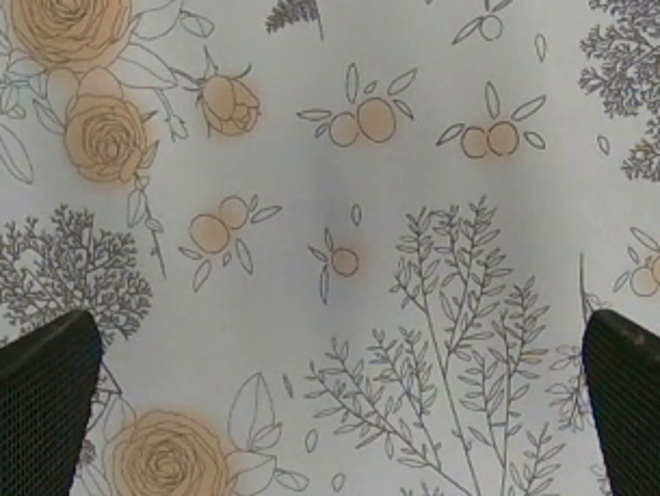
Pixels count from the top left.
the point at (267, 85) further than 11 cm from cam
yes

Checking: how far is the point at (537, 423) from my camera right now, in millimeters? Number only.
255

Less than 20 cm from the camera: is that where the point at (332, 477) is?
no

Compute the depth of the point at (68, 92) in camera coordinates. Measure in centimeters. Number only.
25.7

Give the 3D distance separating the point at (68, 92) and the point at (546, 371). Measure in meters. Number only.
0.166

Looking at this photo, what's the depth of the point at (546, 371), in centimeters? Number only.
25.2

